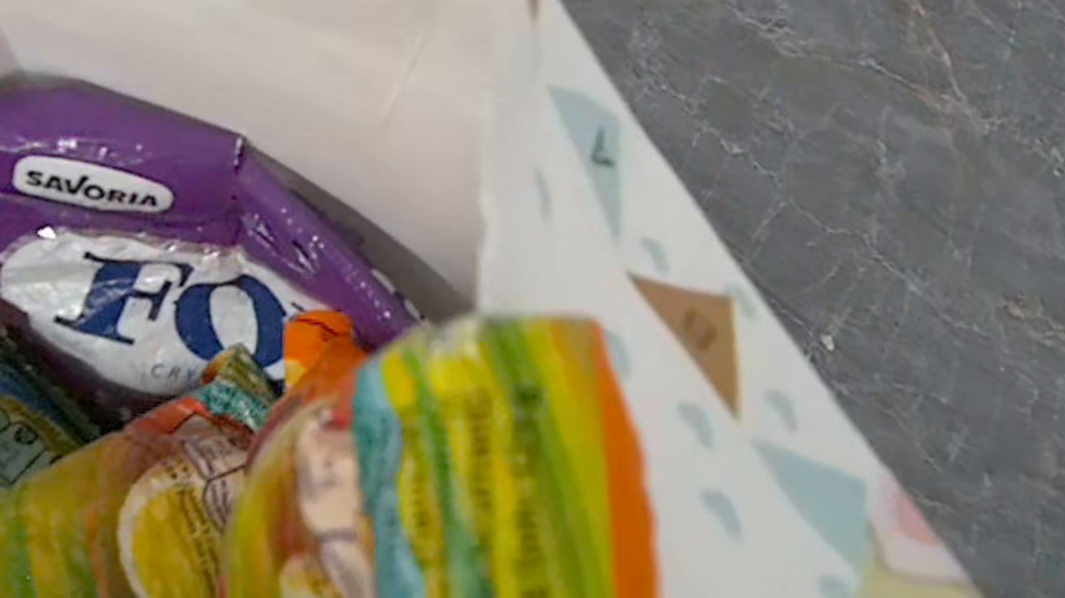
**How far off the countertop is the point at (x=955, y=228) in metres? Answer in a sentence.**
Its height is 0.000 m.

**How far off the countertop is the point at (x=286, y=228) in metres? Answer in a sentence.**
Its height is 0.137 m.

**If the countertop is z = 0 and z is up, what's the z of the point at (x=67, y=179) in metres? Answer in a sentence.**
It's 0.139 m up.

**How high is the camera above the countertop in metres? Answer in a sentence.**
The camera is at 0.307 m.

